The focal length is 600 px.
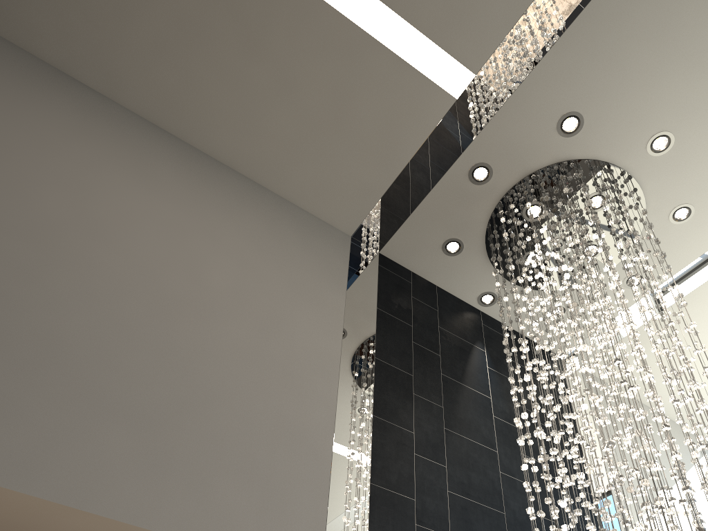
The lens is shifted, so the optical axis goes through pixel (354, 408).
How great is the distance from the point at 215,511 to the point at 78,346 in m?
1.16

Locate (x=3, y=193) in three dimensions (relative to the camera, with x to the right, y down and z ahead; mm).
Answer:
(-2028, -1248, 3453)

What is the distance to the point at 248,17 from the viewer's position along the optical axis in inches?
155

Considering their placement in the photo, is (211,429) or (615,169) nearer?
(211,429)

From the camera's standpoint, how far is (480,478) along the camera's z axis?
453 centimetres

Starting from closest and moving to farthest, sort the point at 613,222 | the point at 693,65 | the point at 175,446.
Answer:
the point at 175,446, the point at 693,65, the point at 613,222

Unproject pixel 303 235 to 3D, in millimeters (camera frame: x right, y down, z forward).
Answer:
(-409, -1414, 4864)

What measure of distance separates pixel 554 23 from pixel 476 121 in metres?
0.77

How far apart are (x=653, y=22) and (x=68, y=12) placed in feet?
12.6

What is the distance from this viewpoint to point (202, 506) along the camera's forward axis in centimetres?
314

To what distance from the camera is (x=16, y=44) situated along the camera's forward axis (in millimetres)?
4137

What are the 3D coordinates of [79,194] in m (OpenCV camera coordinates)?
(-1.73, -1.35, 3.76)

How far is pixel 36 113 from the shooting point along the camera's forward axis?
3.92 metres

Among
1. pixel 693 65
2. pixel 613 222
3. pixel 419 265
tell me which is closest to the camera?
pixel 693 65

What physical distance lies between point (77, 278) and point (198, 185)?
144 centimetres

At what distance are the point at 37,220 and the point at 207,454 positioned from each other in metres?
1.71

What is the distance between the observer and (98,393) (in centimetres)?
314

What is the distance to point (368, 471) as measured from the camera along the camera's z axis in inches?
154

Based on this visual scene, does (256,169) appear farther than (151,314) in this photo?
Yes

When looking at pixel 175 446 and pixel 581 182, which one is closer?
pixel 175 446

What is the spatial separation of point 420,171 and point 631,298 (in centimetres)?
243

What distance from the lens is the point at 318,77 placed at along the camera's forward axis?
421 cm

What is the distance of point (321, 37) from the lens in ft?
13.2
